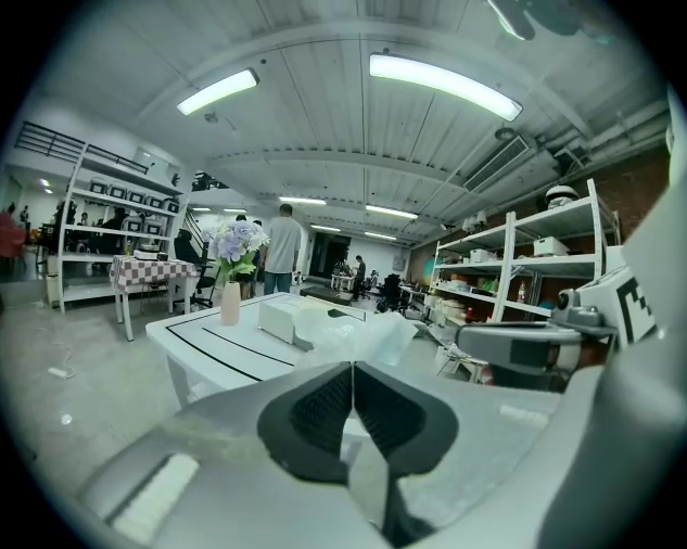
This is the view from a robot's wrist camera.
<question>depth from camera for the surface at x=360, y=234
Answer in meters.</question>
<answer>approximately 5.022 meters</answer>
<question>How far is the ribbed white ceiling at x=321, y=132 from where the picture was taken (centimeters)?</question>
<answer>approximately 189.9 centimeters</answer>
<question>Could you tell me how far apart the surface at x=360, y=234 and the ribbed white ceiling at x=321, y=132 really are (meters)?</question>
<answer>approximately 3.325 meters</answer>
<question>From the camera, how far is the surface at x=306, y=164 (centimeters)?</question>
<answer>approximately 272.1 centimeters</answer>
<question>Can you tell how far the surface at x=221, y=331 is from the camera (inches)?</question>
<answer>approximately 14.2 inches</answer>
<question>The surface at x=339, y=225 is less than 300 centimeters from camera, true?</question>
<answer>no</answer>
